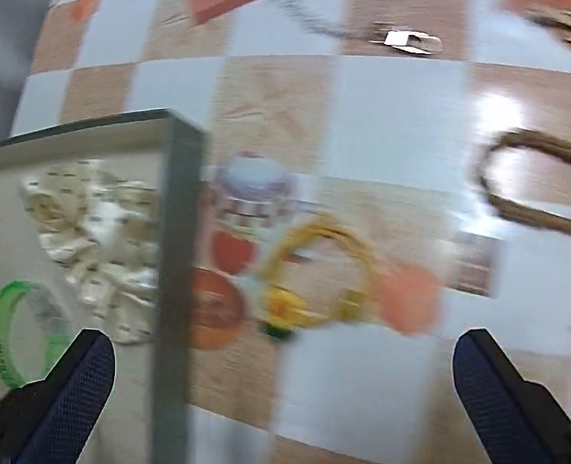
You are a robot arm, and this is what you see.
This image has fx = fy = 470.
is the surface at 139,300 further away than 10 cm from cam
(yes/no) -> Yes
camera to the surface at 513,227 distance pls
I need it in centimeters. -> 19.0
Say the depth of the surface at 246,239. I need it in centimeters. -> 23.6
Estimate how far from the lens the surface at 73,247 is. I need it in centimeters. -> 24.2
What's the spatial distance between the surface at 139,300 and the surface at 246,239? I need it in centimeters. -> 6.3
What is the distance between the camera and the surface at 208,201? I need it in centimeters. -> 24.7
